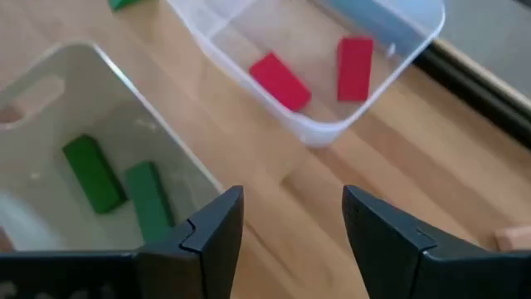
In this image, is the red bar block seen at (270, 71) less than 81 mm from the tips of the fingers? Format: JSON

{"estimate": false}

Q: lateral offset of the green block seen at (91, 167) from the end effector's fingertips. Give it in mm. Format: JSON Positive means right.

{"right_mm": -176}

Camera-to-green block seen at (91, 167) range? Give it in mm. Format: JSON

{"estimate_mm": 246}

